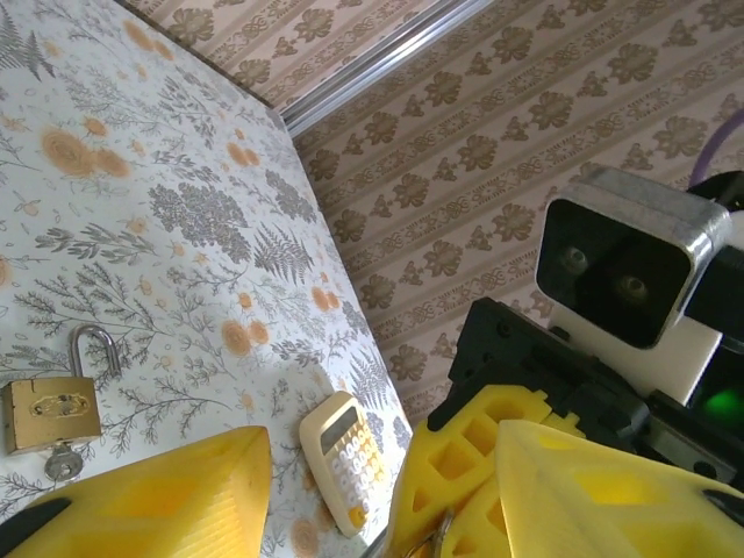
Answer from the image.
What distance separates the brass padlock from the camera? A rough figure will do.

10 inches

In the image from the wrist camera, what shift lines the gripper up on the calculator? A rough figure will do.

2 inches left, 12 inches down

The calculator is how far from the camera? A rough figure will do.

19 inches

How much lateral travel brings the tool tip in line with the brass padlock? A rough figure will do.

8 inches left

